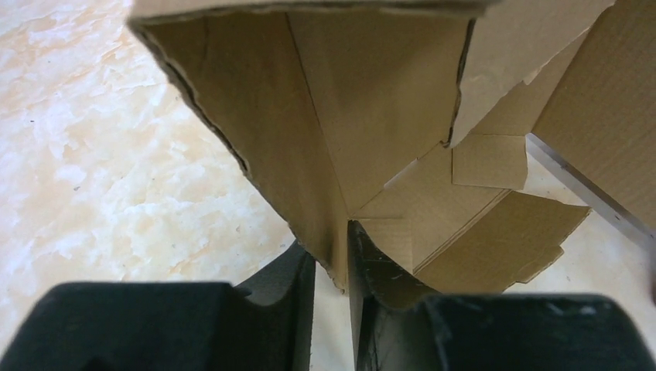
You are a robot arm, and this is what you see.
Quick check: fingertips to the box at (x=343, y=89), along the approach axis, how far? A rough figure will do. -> 2 cm
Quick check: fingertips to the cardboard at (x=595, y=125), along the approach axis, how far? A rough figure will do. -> 5 cm
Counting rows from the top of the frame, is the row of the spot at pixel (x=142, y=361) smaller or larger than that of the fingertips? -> larger
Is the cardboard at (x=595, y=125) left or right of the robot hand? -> right
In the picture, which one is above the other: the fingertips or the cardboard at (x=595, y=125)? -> the cardboard at (x=595, y=125)
